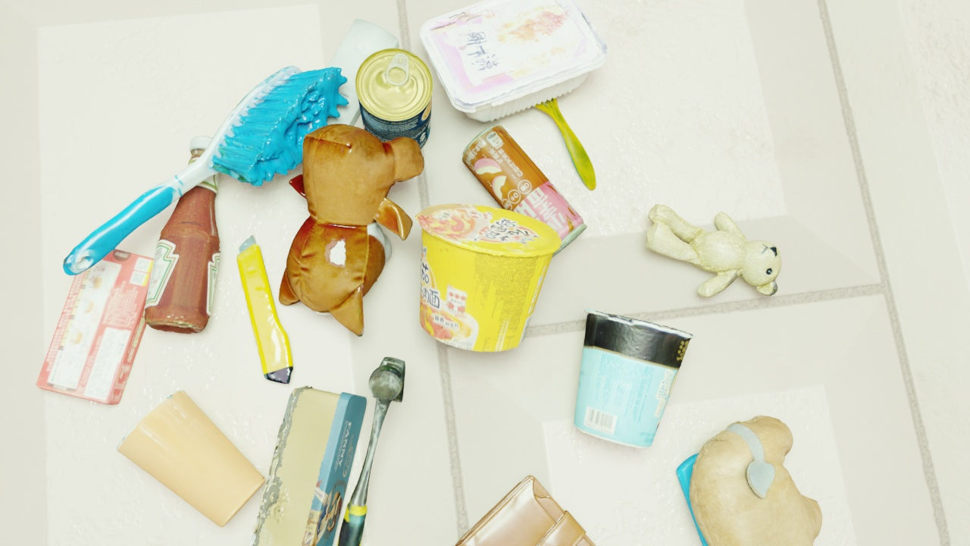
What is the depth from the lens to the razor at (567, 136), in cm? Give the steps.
Opposite edges: (541, 102), (595, 188)
Physical size across the line of sight ≈ 11.3 cm
Size in pixels = √((595 - 541)² + (188 - 102)²) = 102 px
Focal length ≈ 700 px
Distance from the camera = focal length · physical size / size in pixels = 700 · 11.3 / 102 = 77.5 cm
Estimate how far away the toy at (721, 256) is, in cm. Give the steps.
Opposite edges: (646, 246), (781, 263)
Physical size across the line of sight ≈ 14.4 cm
Size in pixels = √((781 - 646)² + (263 - 246)²) = 136 px
Distance from the camera = focal length · physical size / size in pixels = 700 · 14.4 / 136 = 74.1 cm
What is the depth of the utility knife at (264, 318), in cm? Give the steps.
Opposite edges: (247, 238), (282, 383)
Physical size across the line of sight ≈ 15.5 cm
Size in pixels = √((282 - 247)² + (383 - 238)²) = 149 px
Distance from the camera = focal length · physical size / size in pixels = 700 · 15.5 / 149 = 72.8 cm
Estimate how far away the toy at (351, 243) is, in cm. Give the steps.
Opposite edges: (401, 138), (358, 336)
Physical size across the line of sight ≈ 20.3 cm
Size in pixels = √((401 - 358)² + (336 - 138)²) = 203 px
Distance from the camera = focal length · physical size / size in pixels = 700 · 20.3 / 203 = 70.0 cm
